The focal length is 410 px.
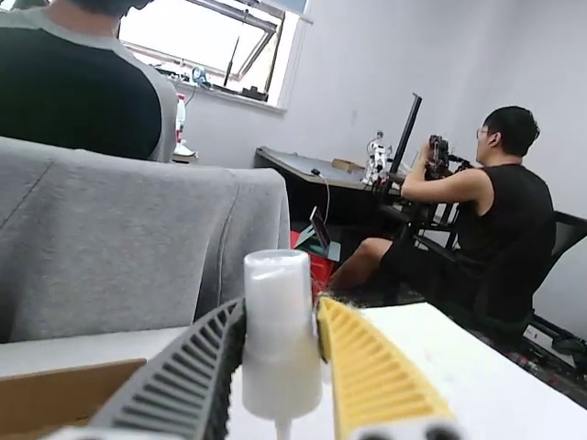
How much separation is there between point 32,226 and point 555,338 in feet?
7.537

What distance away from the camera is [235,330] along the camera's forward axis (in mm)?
112

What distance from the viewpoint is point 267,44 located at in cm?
257.4

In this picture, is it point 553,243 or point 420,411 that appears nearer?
point 420,411

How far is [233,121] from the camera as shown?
8.128 feet

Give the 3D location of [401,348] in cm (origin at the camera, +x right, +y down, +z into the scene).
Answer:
(14.6, 17.3, 56.5)

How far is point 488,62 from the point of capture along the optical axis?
9.406ft

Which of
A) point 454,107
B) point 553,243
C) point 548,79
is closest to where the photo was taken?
point 553,243

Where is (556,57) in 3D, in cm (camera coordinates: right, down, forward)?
(159.3, -99.8, 251.5)

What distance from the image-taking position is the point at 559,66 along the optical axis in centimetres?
249.1

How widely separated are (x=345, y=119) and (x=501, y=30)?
1206 mm

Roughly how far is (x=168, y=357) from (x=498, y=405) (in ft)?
1.694

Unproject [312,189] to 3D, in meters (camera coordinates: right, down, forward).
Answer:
(0.102, -0.181, 2.325)

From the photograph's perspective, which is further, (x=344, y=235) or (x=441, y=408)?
(x=344, y=235)

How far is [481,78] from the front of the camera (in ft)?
9.538

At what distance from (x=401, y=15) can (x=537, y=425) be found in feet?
9.201

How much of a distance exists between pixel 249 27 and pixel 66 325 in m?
2.450

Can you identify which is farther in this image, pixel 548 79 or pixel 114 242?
pixel 548 79

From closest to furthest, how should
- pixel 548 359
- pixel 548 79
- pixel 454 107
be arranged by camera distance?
pixel 548 359 < pixel 548 79 < pixel 454 107

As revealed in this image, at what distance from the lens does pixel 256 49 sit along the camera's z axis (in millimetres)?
2562

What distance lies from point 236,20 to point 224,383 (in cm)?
270.4

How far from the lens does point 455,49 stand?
117.29 inches

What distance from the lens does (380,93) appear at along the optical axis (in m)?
2.859
